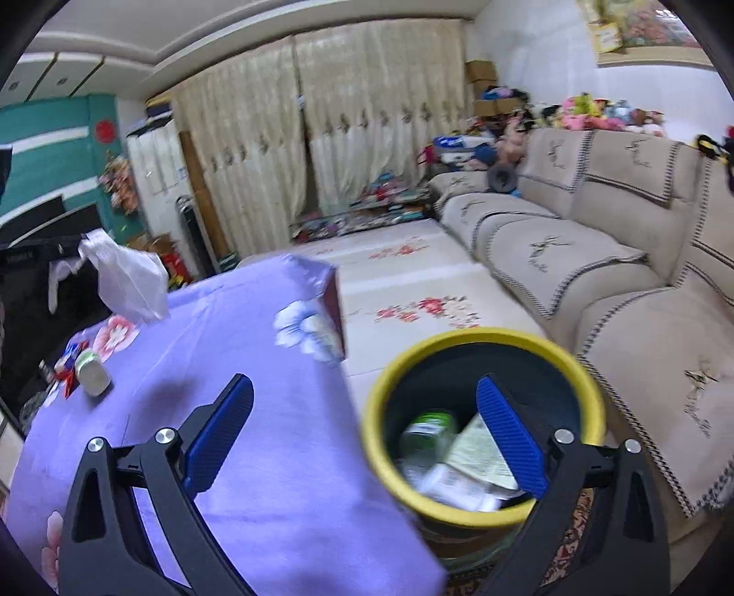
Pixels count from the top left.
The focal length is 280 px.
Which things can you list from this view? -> In view are a sofa, a bin with rubbish in it, a purple flowered tablecloth, curtains, stuffed toys, cardboard boxes, a framed picture and a crumpled white tissue or cloth.
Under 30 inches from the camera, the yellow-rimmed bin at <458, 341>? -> Yes.
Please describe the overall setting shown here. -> This is a lived-in sitting room with seating along the right side and a cloth-covered table in the left foreground. The far end is cluttered with assorted belongings, and a teal wall with white stripes is on the left. A gripper with two dark, blue-padded fingers reaches in from the bottom.
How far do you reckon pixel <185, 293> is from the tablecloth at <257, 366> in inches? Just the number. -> 11.3
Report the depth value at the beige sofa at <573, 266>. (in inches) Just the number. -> 28.8
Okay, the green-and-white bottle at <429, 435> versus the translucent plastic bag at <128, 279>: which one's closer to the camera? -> translucent plastic bag
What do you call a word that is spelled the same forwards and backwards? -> A word that reads the same in both directions is called a palindrome.
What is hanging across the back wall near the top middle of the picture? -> It is a pair of long, pale curtains with a dark pattern.
